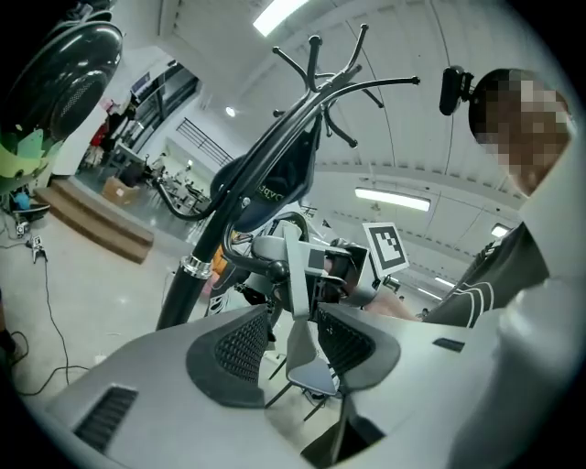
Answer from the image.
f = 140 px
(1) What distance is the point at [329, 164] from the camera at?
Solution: 246.7 centimeters
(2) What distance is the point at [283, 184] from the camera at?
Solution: 26.4 centimeters
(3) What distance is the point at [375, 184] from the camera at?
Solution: 201.0 centimeters
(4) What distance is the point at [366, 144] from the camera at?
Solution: 161.6 centimeters
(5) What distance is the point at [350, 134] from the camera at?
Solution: 161.9 centimeters
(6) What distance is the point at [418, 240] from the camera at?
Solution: 261.6 centimeters
